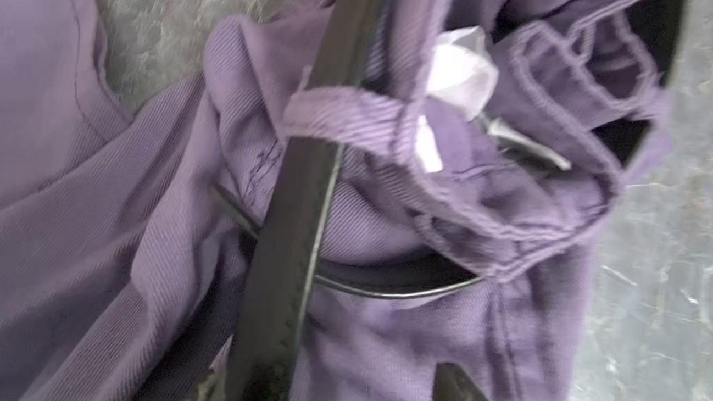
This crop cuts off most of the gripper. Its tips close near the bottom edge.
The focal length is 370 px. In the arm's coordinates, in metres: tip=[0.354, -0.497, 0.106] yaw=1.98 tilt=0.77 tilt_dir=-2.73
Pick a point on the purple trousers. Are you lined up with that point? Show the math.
Purple trousers: at (34, 242)
Spot straight below the gripper: (331, 354)
Error right in the image ≈ -0.136 m
Error up in the image ≈ 0.047 m
Image right, in the arm's axes = (cos(yaw), sin(yaw)) = (cos(1.98), sin(1.98)) = (-0.398, 0.917)
Image up, in the arm's axes = (-sin(yaw), cos(yaw)) = (-0.917, -0.398)
Move = error right × image right + error up × image up = -0.136 × (-0.398, 0.917) + 0.047 × (-0.917, -0.398) = (0.011, -0.143) m
Target = tip + move = (0.354, -0.497) + (0.011, -0.143) = (0.365, -0.640) m
Length of the move = √(0.011² + (-0.143)²) = 0.143 m
Lined up (within 0.02 m)? 0.143 ≥ 0.02, so no
